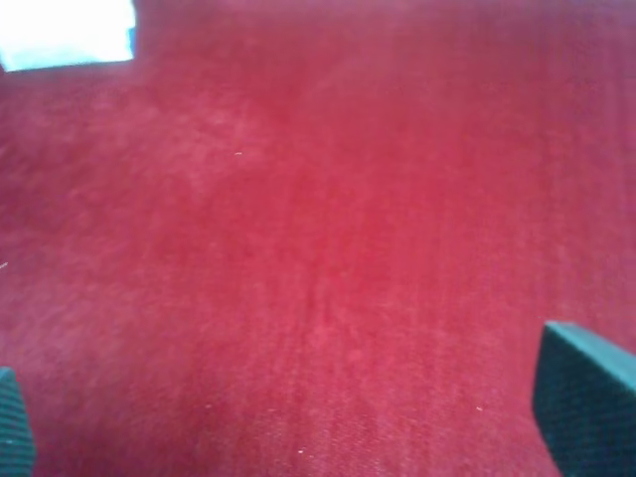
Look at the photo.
<question>Distance of the surface at column 411, row 83 from camera < 1m? Reply YES or NO.</question>
<answer>YES</answer>
<question>Determine whether the red cloth located at column 327, row 248 is positioned at a distance of less than 0.3m from the camera. Reply YES or NO.</question>
<answer>NO</answer>
<question>What's the distance to the surface at column 592, row 193 from the camera position?</question>
<answer>0.452m</answer>
<question>Need to know if the surface at column 459, row 336 is further from the camera than the surface at column 271, row 20. Reply YES or NO.</question>
<answer>NO</answer>
<question>Quick check: how far is the red cloth located at column 327, row 248 from the surface at column 271, row 20?</question>
<answer>0.257m</answer>
<question>The surface at column 581, row 165 vs the surface at column 397, row 445: is the first one nearer the camera? Reply YES or NO.</question>
<answer>NO</answer>
